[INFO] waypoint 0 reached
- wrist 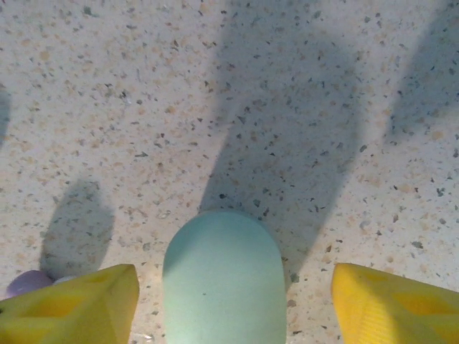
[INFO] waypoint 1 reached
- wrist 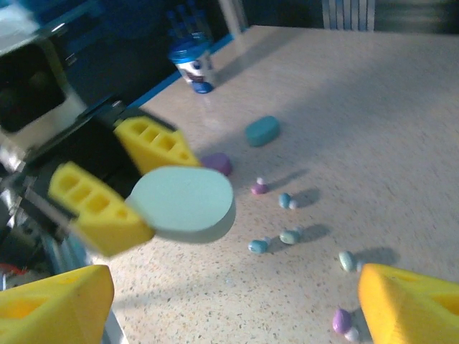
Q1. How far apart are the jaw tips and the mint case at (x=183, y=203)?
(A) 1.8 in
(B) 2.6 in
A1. B

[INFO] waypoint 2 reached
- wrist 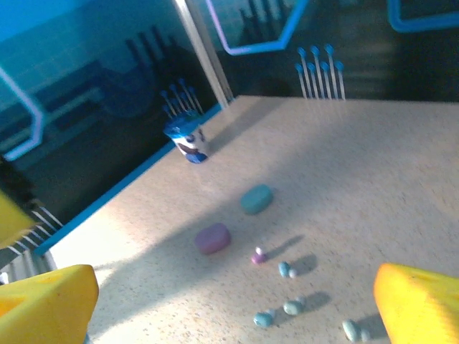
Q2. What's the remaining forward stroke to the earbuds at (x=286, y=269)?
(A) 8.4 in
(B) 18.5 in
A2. A

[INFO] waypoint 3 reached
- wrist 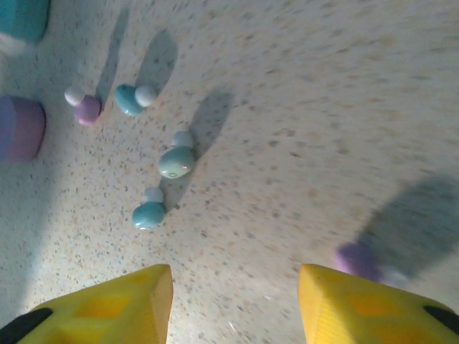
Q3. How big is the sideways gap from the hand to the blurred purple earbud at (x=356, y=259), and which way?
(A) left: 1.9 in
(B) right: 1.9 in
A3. B

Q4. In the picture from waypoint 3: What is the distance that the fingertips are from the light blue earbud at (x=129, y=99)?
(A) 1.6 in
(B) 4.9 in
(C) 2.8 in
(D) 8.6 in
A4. B

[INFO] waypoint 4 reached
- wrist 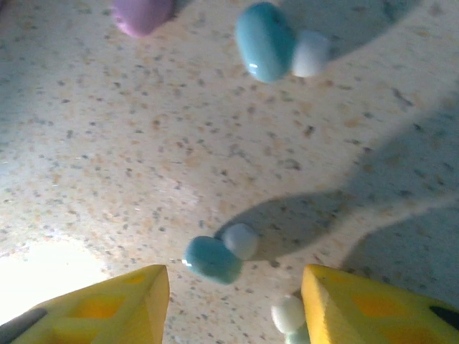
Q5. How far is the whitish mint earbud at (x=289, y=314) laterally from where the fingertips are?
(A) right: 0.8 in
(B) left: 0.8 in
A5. A

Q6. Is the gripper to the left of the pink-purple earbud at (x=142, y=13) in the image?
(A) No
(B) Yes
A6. A

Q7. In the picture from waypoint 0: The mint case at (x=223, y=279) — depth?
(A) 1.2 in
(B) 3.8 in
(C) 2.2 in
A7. B

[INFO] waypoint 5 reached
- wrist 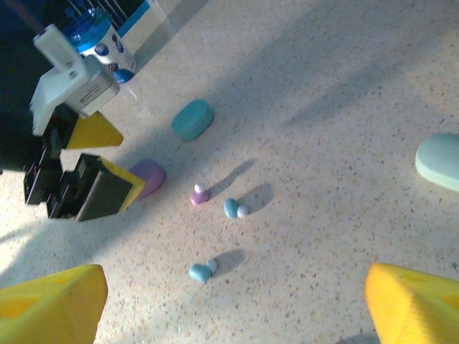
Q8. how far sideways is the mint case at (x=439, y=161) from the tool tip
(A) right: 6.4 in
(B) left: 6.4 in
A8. A

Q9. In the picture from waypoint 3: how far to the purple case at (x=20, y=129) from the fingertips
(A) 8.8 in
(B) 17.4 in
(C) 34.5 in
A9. A

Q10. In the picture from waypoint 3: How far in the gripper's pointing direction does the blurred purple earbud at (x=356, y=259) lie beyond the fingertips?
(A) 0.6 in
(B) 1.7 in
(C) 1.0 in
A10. A

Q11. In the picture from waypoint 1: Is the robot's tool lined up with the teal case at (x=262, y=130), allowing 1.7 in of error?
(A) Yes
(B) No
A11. B

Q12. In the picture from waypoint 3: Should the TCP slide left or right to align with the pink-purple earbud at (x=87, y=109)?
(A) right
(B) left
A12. B

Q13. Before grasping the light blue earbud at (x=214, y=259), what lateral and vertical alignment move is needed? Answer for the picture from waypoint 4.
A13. Left: 0.3 in; up: 0.2 in.

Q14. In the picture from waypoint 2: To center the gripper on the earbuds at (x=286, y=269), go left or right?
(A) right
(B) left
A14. A

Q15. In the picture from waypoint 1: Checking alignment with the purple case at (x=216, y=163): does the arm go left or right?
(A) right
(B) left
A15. B

